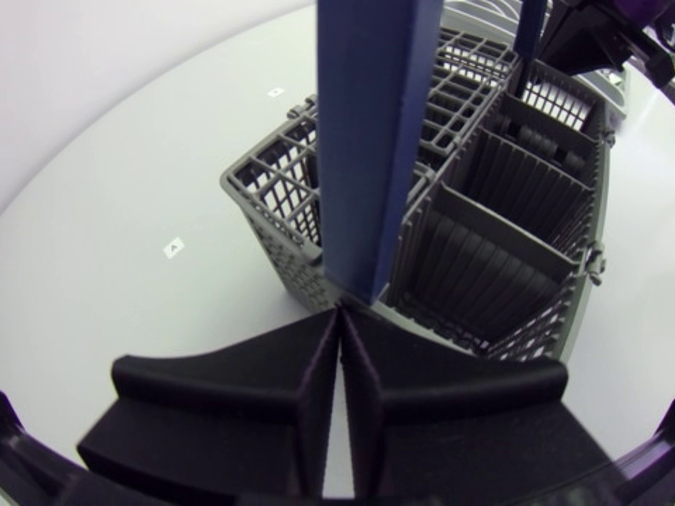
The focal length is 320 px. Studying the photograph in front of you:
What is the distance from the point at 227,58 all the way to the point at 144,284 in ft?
1.32

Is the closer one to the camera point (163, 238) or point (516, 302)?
point (516, 302)

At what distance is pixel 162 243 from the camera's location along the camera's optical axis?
0.843ft

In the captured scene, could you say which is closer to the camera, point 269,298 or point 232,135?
point 269,298

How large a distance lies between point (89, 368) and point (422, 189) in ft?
0.95

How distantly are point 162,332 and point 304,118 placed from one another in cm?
18.8

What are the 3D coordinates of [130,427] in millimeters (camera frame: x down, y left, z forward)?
(26, 30, 34)

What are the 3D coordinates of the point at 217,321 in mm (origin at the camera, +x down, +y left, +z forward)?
(51, 88, 220)

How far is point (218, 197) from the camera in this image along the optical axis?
0.28m

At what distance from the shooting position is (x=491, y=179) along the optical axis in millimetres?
173

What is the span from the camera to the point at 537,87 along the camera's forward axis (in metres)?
0.18

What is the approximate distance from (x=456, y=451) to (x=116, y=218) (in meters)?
0.35

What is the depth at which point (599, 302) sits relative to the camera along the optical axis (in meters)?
0.20

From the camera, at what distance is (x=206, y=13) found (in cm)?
43.1

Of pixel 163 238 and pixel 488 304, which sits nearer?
pixel 488 304

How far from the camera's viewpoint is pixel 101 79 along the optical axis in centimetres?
37.1

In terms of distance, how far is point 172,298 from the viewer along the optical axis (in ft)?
0.76

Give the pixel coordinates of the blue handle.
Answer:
(374, 141)
